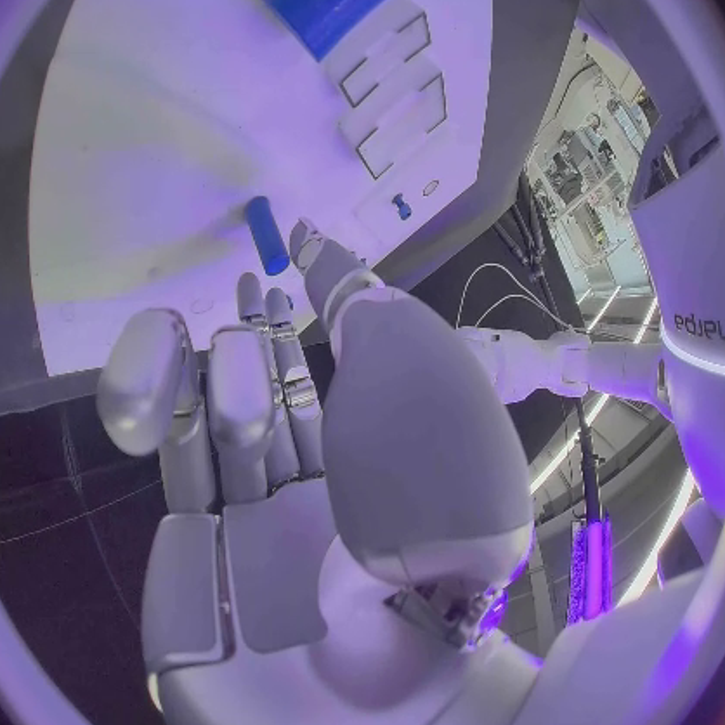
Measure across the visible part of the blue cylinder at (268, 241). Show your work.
Physical size ≈ 4.5 cm
Opposite edges: (252, 199), (280, 272)
Size in pixels = √((280 − 252)² + (272 − 199)²) = 78 px
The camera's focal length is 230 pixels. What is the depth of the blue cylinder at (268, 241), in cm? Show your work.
Depth = focal length × physical size ÷ size in pixels = 230 × 4.5 ÷ 78 = 13.3 cm
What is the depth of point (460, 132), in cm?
18.0
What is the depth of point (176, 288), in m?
0.159
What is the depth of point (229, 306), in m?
0.229
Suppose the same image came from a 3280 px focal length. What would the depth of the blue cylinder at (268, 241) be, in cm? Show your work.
Depth = focal length × physical size ÷ size in pixels = 3280 × 4.5 ÷ 78 = 189.2 cm
